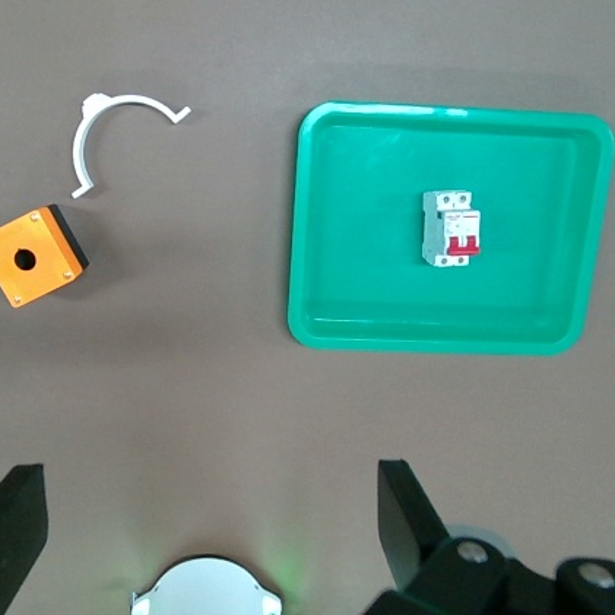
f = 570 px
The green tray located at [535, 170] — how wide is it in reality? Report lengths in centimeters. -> 32.8
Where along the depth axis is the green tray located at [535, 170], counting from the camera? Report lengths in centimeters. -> 61.2
